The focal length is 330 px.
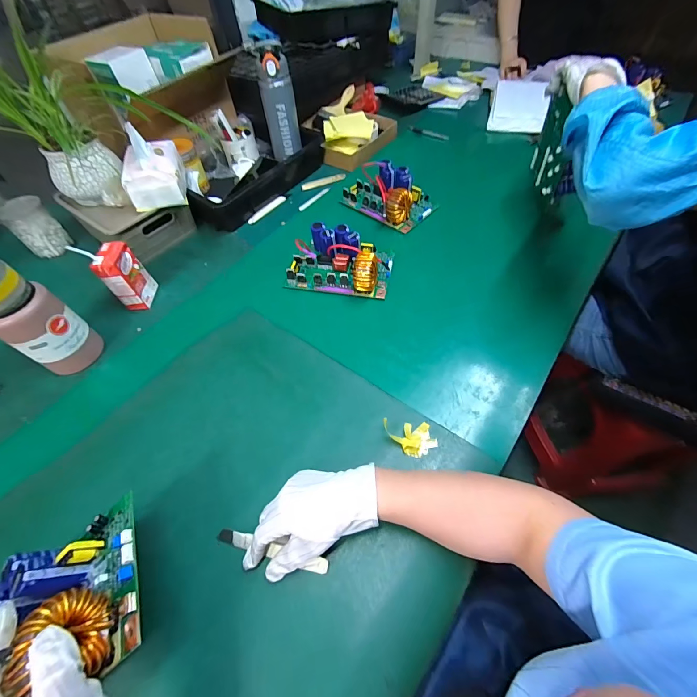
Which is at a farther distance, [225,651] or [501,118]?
[501,118]

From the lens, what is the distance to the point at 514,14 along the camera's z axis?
1015 mm

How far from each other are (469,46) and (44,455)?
167.5 centimetres

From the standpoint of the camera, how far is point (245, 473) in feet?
1.45

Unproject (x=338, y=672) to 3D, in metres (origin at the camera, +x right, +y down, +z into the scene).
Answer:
(-0.010, 0.315, 0.320)

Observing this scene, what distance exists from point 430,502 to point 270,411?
0.26 metres

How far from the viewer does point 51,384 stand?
52.8 centimetres

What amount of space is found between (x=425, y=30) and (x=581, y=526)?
1422mm

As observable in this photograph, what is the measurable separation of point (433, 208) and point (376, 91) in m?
0.62

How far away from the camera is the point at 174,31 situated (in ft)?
2.69

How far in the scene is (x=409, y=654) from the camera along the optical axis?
0.33 m

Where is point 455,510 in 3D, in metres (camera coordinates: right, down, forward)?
(0.112, 0.169, 0.344)

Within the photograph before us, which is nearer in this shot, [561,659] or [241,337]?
[561,659]

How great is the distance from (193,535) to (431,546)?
0.28 meters

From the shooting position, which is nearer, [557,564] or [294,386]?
[557,564]

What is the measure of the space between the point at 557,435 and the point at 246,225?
1.18 meters

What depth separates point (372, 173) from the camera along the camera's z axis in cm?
76.0

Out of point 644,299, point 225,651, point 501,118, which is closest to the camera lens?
point 225,651

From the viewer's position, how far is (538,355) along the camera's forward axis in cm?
49.6

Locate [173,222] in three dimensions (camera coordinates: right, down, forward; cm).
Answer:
(-36.6, -26.3, 68.9)

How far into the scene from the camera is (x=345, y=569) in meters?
0.36

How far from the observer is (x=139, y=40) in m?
0.81

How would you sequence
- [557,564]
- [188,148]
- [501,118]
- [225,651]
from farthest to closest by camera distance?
[501,118], [188,148], [225,651], [557,564]
